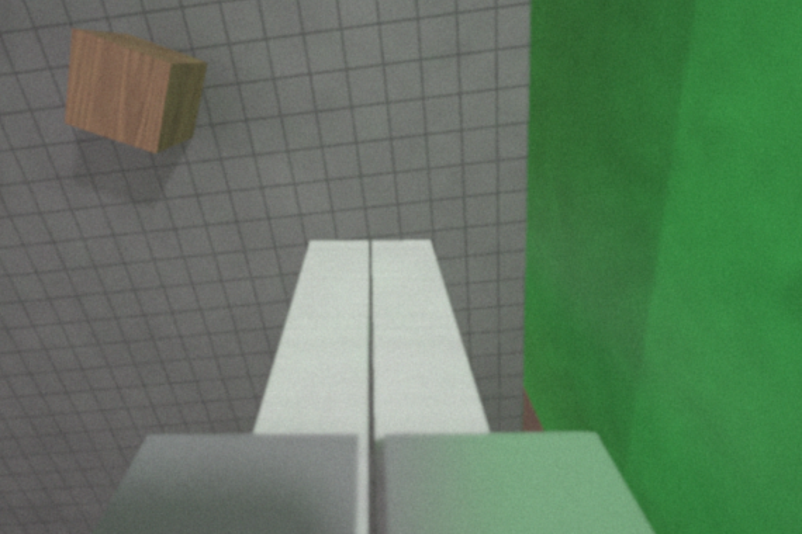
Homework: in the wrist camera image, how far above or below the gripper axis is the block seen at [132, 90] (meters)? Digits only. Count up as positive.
+0.034
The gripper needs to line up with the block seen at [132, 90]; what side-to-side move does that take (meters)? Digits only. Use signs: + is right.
-0.113
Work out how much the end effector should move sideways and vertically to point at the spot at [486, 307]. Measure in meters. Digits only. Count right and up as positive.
(+0.082, -0.117)
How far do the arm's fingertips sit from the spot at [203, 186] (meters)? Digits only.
0.192
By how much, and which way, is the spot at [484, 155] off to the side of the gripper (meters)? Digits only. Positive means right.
+0.070
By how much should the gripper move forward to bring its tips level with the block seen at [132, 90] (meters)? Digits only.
0.115
